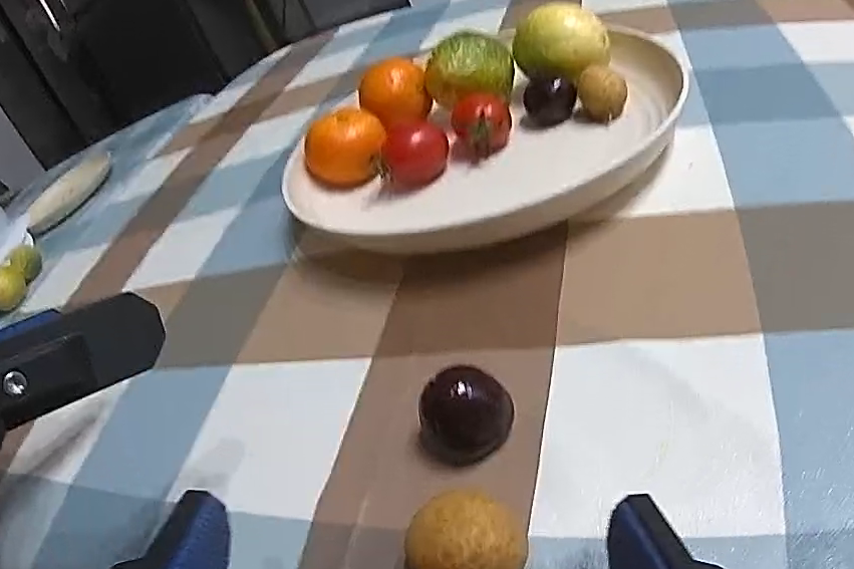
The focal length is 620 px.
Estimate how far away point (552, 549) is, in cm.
14.6
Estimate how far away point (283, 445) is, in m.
0.20
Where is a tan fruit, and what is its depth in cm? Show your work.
Pixel: (466, 549)
Endpoints: (403, 544), (527, 555)
Size in pixels = √((527 − 403)² + (555 − 544)²) = 124 px
Physical size ≈ 2.8 cm
Distance = focal length × physical size ÷ size in pixels = 620 × 2.8 ÷ 124 = 14.0 cm
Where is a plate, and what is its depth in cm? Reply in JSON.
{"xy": [489, 218], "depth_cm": 20.3}
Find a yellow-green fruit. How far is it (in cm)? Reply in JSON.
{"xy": [561, 39], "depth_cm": 26.7}
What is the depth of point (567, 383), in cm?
17.9
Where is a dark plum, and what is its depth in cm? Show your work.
Pixel: (466, 413)
Endpoints: (418, 416), (514, 416)
Size in pixels = 514 − 418 = 96 px
Physical size ≈ 2.6 cm
Distance = focal length × physical size ÷ size in pixels = 620 × 2.6 ÷ 96 = 16.8 cm
